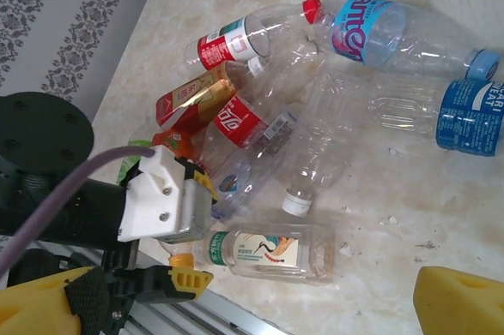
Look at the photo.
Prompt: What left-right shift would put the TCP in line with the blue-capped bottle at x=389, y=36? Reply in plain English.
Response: The left/right displacement of the blue-capped bottle at x=389, y=36 relative to the tool tip is 5.3 in to the right.

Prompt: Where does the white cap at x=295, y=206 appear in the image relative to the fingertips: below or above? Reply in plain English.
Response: The white cap at x=295, y=206 appears above the fingertips in the image.

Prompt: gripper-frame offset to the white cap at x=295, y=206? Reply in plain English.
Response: The fingertips will meet the white cap at x=295, y=206 after a gripper-frame move of 1.6 in to the right, 5.6 in down and 9.7 in forward.

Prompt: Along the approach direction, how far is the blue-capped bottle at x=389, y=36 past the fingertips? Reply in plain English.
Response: The forward distance from the fingertips along the gripper's pointing direction to the blue-capped bottle at x=389, y=36 is 11.6 in.

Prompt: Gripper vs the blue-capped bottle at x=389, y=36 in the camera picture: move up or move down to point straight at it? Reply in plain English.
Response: Per the wrist feed, pointing the jaws at the blue-capped bottle at x=389, y=36 needs a move up.

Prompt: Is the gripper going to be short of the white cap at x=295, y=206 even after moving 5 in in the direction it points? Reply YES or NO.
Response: YES

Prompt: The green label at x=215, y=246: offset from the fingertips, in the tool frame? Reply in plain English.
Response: The fingertips will meet the green label at x=215, y=246 after a gripper-frame move of 1.9 in to the left, 7.4 in down and 9.1 in forward.

